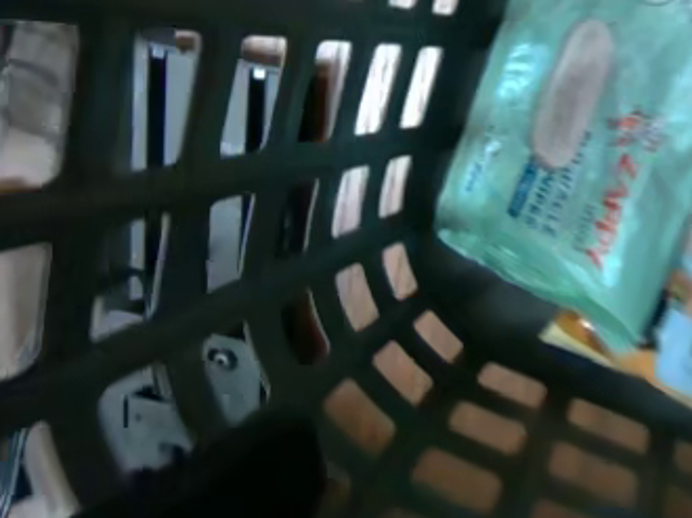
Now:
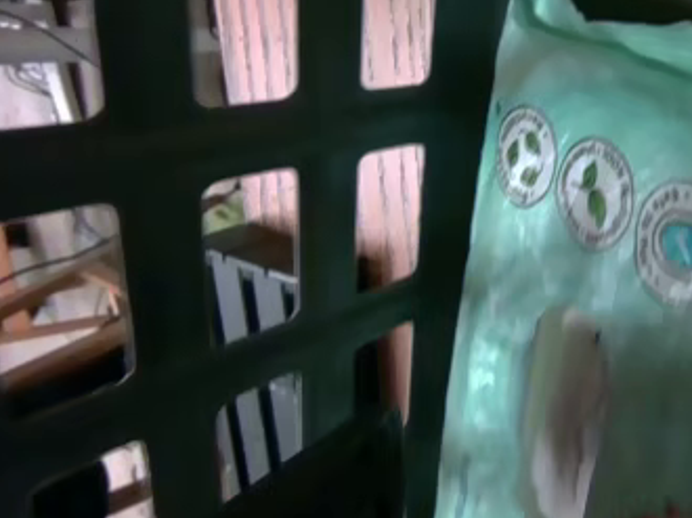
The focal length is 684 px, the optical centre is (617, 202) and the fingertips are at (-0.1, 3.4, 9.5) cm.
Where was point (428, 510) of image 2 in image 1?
[428, 181]
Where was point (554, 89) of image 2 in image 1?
out of view
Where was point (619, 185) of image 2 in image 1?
out of view
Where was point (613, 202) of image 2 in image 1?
out of view
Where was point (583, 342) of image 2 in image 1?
[598, 31]
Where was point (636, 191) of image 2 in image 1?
out of view
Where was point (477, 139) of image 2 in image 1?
out of view
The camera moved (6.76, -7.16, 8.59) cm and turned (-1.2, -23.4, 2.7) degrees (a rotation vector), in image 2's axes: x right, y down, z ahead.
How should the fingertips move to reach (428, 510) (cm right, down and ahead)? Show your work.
Match in image 1: (428, 181)
Lens distortion: small
Without the rotation = (428, 181) rotated by (1.2, 23.4, -2.7) degrees = (711, 169)
Parallax in y = 169 - 510 = -341 px
Pixels from centre = 169 - 202 = -33 px
Depth = (focal length · move down - pixels from centre · move ahead) / parallax = (684 · (-7.16) - (-33) · 8.59) / (-341) = (-4897.44 - (-283.47)) / (-341) = -4613.97 / (-341) = 13.5 cm
Right of the camera = (x - centre x) · depth / focal length = (428 - 617) · 13.5 / 684 = -3.7 cm
Down from the camera = (y - centre y) · depth / focal length = (510 - 202) · 13.5 / 684 = 6.1 cm
From the fingertips = (right, down, depth) - fingertips = (-3.7, 6.1, 13.5) - (-0.1, 3.4, 9.5) = (-3.6, 2.7, 4.0) cm
Between the fingers? no
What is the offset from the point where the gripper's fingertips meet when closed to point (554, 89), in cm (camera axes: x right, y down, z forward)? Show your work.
Match in image 1: out of view, so can't triangulate
Estimated depth ≈ 8.7 cm
Right of the camera = (x - centre x) · depth / focal length = (554 - 617) · 8.7 / 684 = -0.8 cm
Down from the camera = (y - centre y) · depth / focal length = (89 - 202) · 8.7 / 684 = -1.4 cm
From the fingertips = (right, down, depth) - fingertips = (-0.8, -1.4, 8.7) - (-0.1, 3.4, 9.5) = (-0.7, -4.8, -0.8) cm
Between the fingers? no
